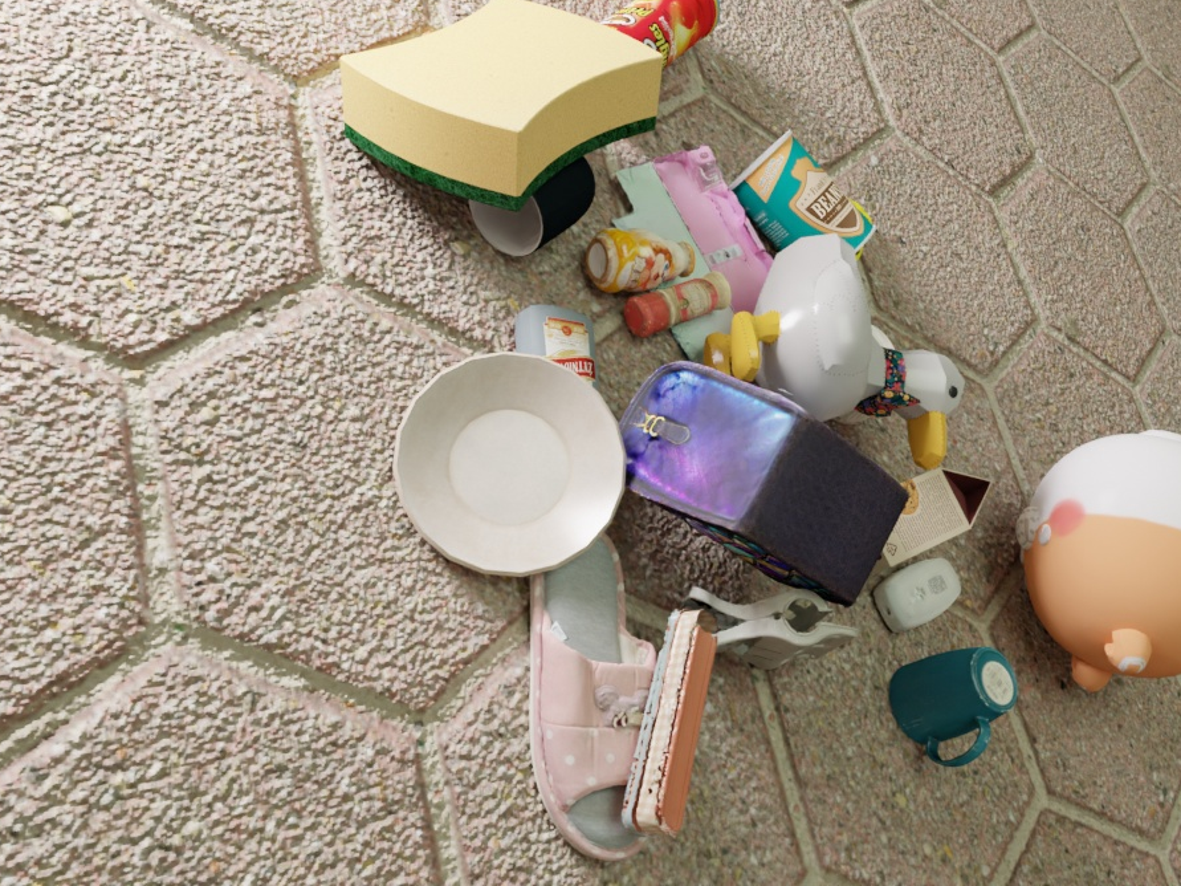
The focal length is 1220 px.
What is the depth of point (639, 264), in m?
1.166
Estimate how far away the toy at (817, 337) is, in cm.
121.8
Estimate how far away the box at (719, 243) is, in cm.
127.6
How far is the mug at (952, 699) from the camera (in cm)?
117.3
